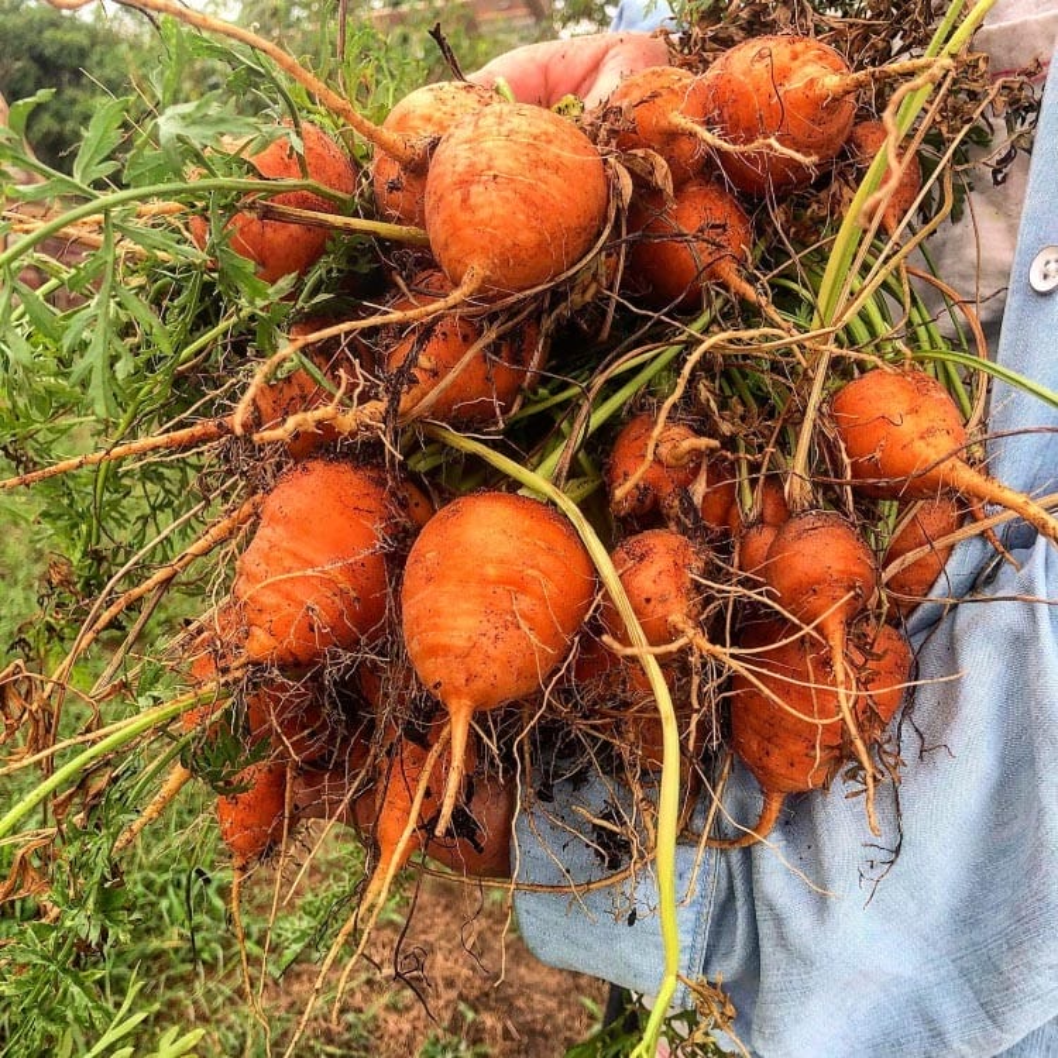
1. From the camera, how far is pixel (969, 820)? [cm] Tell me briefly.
Pixel (969, 820) appears at a camera distance of 30.2 cm.
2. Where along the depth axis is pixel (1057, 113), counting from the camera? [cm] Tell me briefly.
Pixel (1057, 113) has a depth from the camera of 30.9 cm.
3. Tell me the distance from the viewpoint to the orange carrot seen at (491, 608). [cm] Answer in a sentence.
The distance between the lens and the orange carrot seen at (491, 608) is 29.5 cm.
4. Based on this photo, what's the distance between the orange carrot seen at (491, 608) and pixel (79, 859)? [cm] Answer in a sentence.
The actual distance between the orange carrot seen at (491, 608) and pixel (79, 859) is close to 12.6 cm.
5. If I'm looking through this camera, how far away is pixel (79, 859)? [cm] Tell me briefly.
The camera is separated from pixel (79, 859) by 31.7 cm.
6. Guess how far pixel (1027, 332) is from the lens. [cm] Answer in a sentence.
From the viewpoint of this photo, pixel (1027, 332) is 31.5 cm away.
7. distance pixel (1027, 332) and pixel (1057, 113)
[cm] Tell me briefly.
Pixel (1027, 332) and pixel (1057, 113) sit about 5.4 cm from each other.
